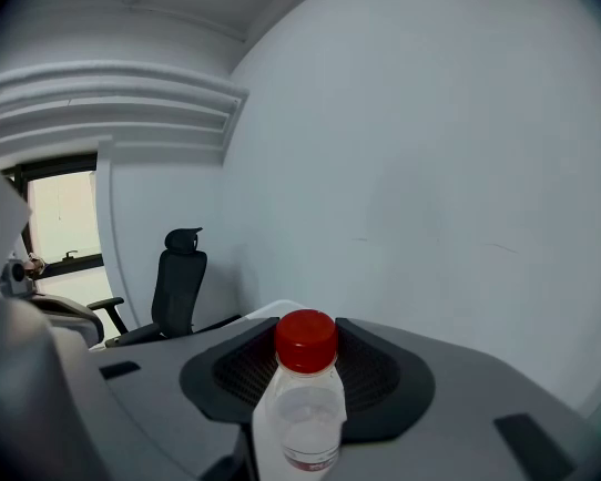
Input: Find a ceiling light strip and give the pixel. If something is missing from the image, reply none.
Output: none
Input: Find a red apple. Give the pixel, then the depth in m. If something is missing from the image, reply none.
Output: none
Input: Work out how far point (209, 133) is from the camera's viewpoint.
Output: About 1.246 m
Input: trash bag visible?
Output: No
